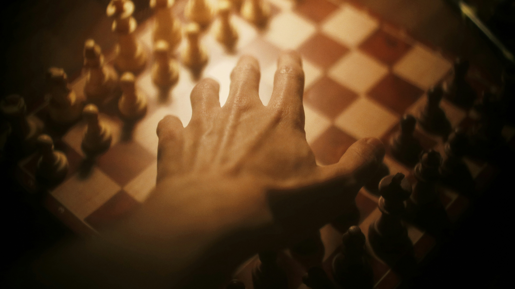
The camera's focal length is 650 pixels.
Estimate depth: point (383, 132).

490 millimetres

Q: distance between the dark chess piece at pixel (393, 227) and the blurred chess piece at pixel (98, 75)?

248 millimetres

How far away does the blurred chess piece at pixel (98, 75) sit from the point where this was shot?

500 millimetres

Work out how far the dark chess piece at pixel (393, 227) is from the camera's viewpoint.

435 millimetres

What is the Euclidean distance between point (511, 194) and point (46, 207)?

349 millimetres

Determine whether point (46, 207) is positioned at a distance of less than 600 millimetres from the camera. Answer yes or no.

Yes

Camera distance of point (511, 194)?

505 millimetres

